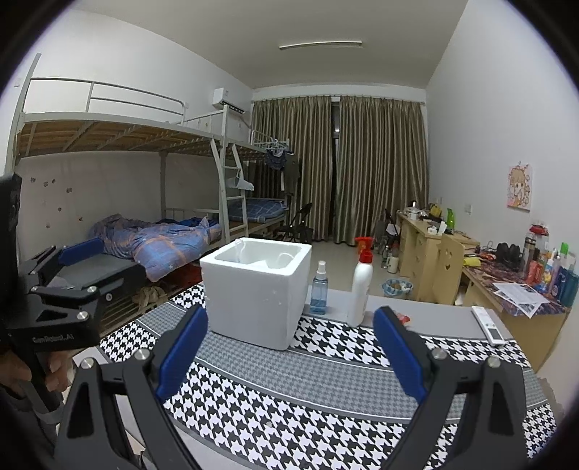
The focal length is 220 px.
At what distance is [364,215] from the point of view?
12.138ft

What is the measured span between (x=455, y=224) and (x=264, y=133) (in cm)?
361.2

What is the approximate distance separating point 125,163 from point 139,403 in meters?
2.62

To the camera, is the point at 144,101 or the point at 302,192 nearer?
the point at 144,101

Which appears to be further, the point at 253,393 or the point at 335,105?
the point at 335,105

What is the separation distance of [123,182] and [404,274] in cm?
349.6

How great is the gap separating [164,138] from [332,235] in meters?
3.30

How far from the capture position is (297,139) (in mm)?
3744

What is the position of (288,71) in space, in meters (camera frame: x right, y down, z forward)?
(-0.031, -3.082, 3.015)

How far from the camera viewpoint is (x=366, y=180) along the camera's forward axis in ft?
11.63

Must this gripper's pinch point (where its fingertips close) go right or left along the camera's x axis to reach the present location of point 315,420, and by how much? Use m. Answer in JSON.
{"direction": "right", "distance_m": 0.034}

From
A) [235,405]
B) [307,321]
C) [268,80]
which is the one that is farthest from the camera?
[268,80]

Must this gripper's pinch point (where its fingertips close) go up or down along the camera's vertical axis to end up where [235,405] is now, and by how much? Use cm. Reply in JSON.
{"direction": "down", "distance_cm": 19.4}

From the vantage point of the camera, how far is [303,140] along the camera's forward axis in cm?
371.1

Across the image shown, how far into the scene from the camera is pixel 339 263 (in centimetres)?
300.7

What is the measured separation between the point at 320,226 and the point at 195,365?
149.71 inches

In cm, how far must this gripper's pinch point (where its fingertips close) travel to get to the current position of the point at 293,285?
22.4

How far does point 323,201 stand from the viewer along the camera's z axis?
3892 millimetres

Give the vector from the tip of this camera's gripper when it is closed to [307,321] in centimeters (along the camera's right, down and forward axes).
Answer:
(3.8, 13.4, 35.3)

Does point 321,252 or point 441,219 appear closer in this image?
point 441,219

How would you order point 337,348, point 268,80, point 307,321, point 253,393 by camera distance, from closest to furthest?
1. point 253,393
2. point 337,348
3. point 307,321
4. point 268,80

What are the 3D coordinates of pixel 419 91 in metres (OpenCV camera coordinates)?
(2.372, -2.831, 2.793)

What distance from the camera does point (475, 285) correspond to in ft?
2.29

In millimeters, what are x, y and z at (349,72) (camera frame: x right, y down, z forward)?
(1020, -2999, 2866)

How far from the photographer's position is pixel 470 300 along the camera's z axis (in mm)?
748

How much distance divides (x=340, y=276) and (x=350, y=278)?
0.13 m

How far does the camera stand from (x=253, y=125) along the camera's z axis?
13.013 feet
